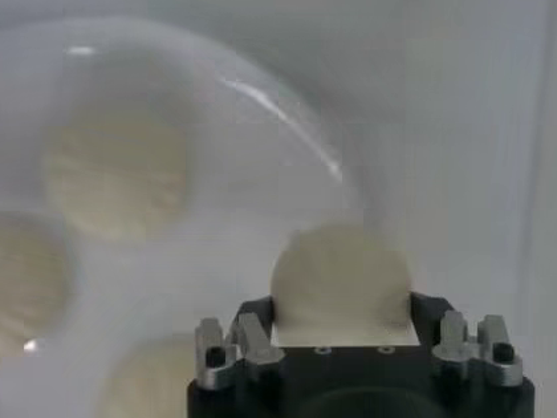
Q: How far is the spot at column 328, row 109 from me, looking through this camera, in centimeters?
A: Looks like 32.5 cm.
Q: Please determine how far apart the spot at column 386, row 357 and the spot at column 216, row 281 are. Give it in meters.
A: Around 0.166 m.
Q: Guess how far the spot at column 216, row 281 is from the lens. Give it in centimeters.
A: About 30.2 cm.
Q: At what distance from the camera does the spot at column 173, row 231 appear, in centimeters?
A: 29.3 cm, roughly.
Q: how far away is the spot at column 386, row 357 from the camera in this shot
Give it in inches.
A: 6.2 in from the camera.
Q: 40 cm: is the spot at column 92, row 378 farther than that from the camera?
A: no
